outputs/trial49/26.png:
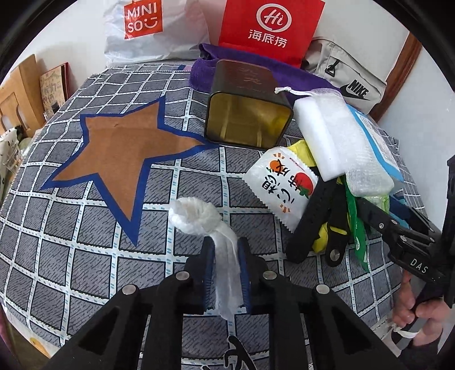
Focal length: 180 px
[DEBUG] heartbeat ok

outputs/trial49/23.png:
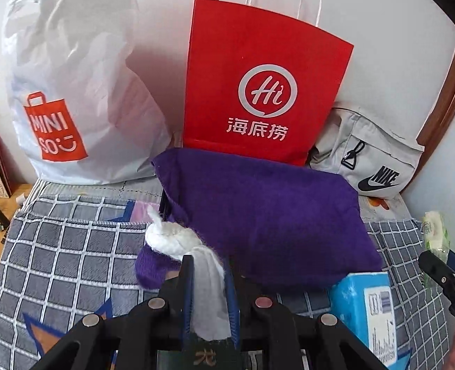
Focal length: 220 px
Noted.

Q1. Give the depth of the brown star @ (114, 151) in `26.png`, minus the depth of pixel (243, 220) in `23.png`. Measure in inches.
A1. -6.3 inches.

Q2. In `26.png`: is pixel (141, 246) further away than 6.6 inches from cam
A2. No.

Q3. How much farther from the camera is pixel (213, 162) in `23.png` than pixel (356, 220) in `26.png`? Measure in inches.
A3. 8.4 inches.

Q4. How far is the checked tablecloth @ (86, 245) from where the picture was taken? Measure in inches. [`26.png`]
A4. 4.0 inches.

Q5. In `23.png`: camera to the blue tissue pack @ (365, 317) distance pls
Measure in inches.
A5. 7.2 inches.

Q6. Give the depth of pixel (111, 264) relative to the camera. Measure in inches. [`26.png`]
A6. 4.0 inches.

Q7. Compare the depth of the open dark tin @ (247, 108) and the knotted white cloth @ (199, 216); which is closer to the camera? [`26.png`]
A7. The knotted white cloth.

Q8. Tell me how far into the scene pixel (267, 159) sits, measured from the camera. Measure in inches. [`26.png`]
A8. 5.7 inches.

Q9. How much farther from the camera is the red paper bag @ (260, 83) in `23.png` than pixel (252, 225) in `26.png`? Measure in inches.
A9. 5.3 inches.

